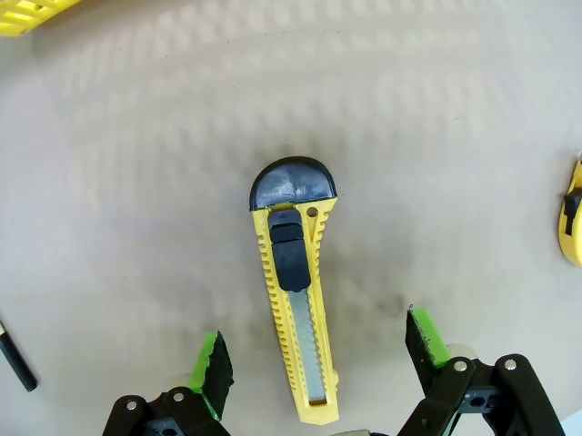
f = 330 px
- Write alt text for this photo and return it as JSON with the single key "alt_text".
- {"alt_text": "A yellow and black utility knife on a pale surface, with two black and green gripper fingers at the bottom of the view."}
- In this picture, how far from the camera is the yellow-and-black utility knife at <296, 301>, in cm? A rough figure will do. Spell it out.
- Fourteen centimetres.
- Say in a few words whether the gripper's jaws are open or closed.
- Open, with nothing between the tips
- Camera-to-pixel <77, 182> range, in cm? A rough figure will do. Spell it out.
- Fifteen centimetres.
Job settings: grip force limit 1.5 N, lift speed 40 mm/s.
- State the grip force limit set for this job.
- The grip force limit for this job is 1.5 N.
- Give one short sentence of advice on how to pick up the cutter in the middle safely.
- Grip it by the sides of its plastic body and leave the slider alone so the blade stays in.
